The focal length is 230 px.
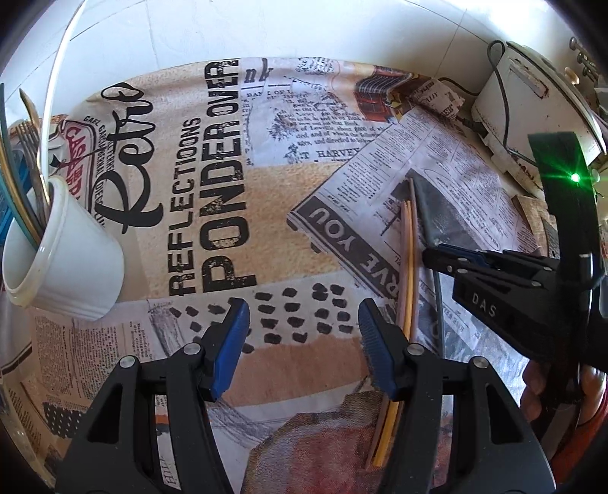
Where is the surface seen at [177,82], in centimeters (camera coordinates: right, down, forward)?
(-15.6, -19.8, 20.3)

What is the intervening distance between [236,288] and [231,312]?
0.062 metres

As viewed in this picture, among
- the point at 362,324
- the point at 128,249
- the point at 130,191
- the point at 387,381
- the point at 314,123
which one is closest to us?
the point at 387,381

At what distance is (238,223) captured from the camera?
183mm

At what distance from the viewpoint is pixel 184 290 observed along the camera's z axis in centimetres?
15.6

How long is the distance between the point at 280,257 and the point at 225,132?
0.156 m

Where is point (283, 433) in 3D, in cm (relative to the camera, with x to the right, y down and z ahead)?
(-1.4, 13.1, 12.3)

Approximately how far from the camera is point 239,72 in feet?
0.704

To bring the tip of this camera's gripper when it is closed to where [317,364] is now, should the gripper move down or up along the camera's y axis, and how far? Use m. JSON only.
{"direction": "down", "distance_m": 0.048}

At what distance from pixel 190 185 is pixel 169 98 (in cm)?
16.5

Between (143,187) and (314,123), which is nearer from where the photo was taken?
(143,187)

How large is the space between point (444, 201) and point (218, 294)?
0.776 ft

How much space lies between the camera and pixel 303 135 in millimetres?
232

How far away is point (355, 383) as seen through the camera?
14.2 cm

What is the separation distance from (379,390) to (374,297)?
73 mm

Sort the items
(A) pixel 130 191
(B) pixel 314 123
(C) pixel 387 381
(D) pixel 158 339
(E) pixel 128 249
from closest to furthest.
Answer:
1. (C) pixel 387 381
2. (D) pixel 158 339
3. (E) pixel 128 249
4. (A) pixel 130 191
5. (B) pixel 314 123

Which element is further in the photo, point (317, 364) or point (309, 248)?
point (309, 248)

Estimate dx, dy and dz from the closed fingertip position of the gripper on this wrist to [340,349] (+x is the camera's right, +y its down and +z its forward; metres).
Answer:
(0.026, 0.040, 0.022)

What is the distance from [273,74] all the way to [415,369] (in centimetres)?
31.9

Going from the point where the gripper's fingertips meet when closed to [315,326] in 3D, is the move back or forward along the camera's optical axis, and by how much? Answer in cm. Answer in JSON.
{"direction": "forward", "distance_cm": 2.7}

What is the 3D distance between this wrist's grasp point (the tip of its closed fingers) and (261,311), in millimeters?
42

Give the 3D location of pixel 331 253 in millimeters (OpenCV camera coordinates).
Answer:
(21, 7, 181)

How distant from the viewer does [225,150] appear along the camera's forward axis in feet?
0.700

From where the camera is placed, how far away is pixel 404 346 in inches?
3.05

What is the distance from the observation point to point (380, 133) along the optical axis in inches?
9.90

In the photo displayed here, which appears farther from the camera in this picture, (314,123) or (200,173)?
(314,123)

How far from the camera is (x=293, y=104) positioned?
0.842ft
